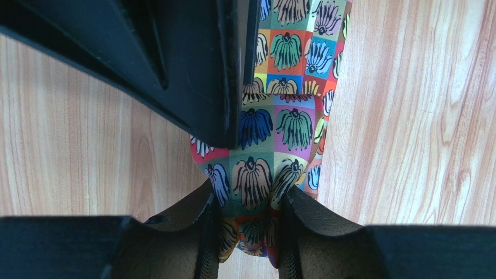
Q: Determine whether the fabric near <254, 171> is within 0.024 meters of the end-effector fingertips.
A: no
